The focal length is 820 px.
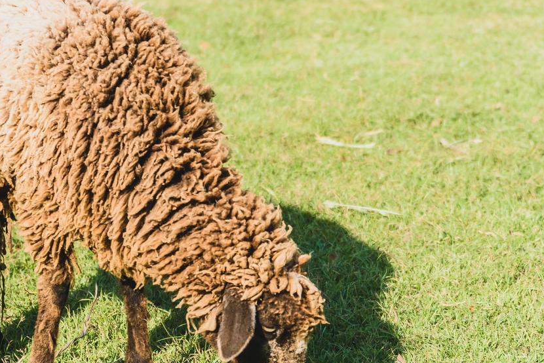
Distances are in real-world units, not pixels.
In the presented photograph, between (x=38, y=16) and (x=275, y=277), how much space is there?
1.77 metres

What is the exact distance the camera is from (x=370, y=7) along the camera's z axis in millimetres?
10806

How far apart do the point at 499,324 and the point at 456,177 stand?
184 centimetres

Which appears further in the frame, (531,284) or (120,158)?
(531,284)

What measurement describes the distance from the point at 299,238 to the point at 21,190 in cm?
243

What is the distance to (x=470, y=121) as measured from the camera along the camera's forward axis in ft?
24.8

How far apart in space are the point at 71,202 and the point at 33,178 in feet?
0.74

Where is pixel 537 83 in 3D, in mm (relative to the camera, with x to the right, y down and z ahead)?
(2670, -984, 8248)

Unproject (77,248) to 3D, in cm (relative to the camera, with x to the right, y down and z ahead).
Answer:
(-147, 51, 623)

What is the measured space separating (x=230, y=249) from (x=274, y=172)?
9.73 feet

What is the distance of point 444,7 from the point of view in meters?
10.8

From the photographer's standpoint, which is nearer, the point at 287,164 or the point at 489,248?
the point at 489,248

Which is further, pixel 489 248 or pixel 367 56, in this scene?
pixel 367 56

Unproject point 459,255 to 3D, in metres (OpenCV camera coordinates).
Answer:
(1.30, 0.51, 5.71)

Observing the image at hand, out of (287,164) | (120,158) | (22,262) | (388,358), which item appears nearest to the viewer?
(120,158)

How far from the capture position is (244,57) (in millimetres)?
9185

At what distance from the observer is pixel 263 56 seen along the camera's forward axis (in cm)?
923

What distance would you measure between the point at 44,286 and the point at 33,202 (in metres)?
0.54

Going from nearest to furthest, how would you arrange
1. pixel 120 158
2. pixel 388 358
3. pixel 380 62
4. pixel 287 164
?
1. pixel 120 158
2. pixel 388 358
3. pixel 287 164
4. pixel 380 62

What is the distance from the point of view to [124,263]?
4041 mm

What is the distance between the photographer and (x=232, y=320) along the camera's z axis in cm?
374

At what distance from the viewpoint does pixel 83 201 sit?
3.92m

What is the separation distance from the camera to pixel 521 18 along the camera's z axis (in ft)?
33.6
